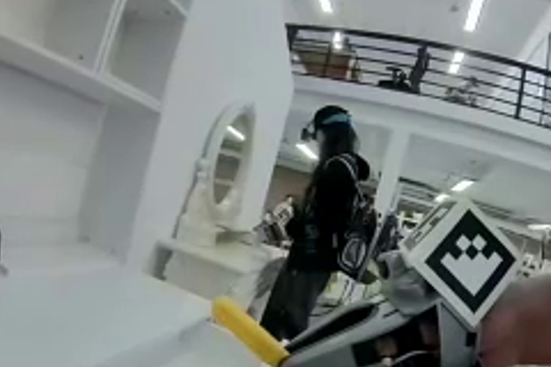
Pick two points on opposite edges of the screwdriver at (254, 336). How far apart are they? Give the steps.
Physical size ≈ 7.3 cm
Endpoints: (213, 300), (281, 361)
Size in the image = sqrt((281 - 213)^2 + (361 - 300)^2) = 91 px
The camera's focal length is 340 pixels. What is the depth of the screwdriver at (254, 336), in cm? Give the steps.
Depth = focal length * physical size / size in the image = 340 * 7.3 / 91 = 27.3 cm
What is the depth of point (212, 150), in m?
1.748
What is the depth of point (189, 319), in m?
0.795
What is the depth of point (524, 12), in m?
3.326
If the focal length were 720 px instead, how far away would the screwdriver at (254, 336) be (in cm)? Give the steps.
Depth = focal length * physical size / size in the image = 720 * 7.3 / 91 = 57.8 cm
